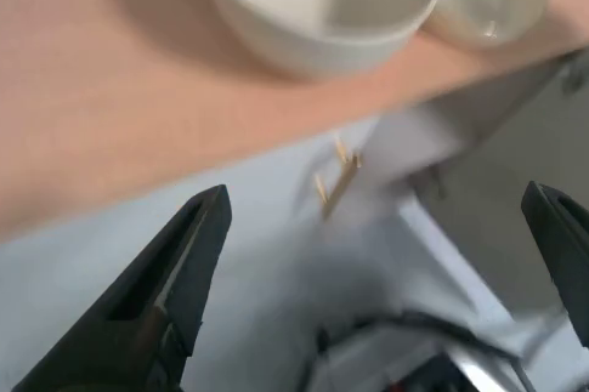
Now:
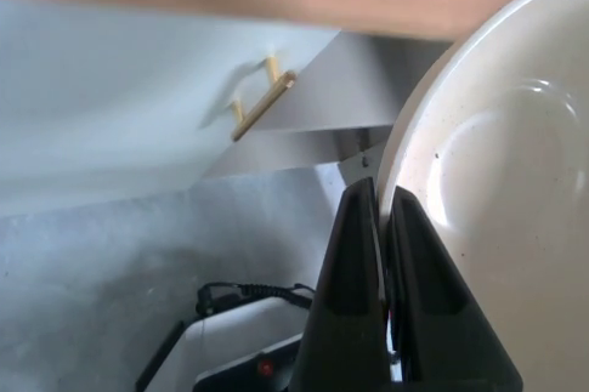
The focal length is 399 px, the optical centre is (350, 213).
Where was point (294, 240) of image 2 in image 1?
[395, 280]
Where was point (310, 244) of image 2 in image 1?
[410, 279]
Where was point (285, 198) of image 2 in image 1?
[375, 242]
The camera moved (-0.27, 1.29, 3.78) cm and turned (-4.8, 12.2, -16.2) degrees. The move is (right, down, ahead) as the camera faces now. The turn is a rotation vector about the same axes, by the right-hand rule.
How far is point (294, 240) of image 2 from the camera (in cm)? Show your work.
Match in image 1: (395, 280)
Lens distortion: small
Without the rotation = (395, 280) rotated by (4.8, -12.2, 16.2) degrees = (295, 244)
Shift in y = 244 - 240 = 4 px, too small to triangulate
Estimated depth: about 104.2 cm
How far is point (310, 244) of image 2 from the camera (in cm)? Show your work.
Match in image 1: (410, 279)
Lens distortion: small
Without the rotation = (410, 279) rotated by (4.8, -12.2, 16.2) degrees = (310, 247)
Shift in y = 247 - 244 = 3 px, too small to triangulate
Estimated depth: about 106.7 cm
